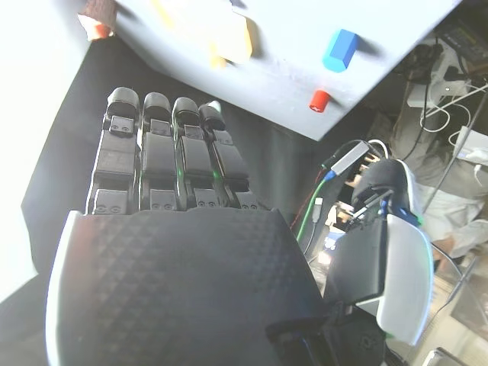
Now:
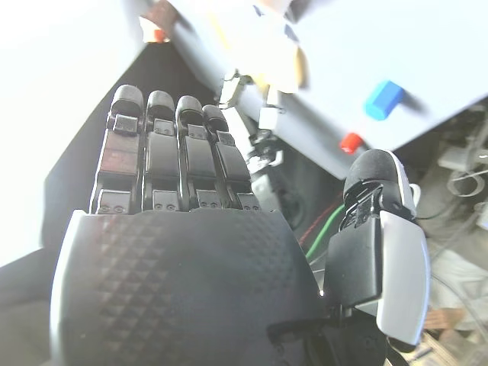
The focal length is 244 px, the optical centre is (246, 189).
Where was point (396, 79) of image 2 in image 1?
[349, 26]
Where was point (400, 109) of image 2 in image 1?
[358, 56]
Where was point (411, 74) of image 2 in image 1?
[361, 19]
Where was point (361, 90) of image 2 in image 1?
[317, 45]
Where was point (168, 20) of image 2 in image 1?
[108, 12]
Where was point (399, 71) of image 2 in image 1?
[350, 18]
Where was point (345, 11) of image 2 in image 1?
out of view
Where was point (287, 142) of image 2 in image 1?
[258, 114]
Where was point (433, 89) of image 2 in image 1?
[385, 30]
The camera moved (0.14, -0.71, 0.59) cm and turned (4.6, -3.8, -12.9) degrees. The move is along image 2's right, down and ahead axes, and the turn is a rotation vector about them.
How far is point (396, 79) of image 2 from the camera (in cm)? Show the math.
In image 1: (349, 26)
Lens distortion: too large to triangulate
Depth: about 26.7 cm
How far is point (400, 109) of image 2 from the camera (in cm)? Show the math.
In image 1: (358, 56)
Lens distortion: too large to triangulate
Depth: about 30.8 cm
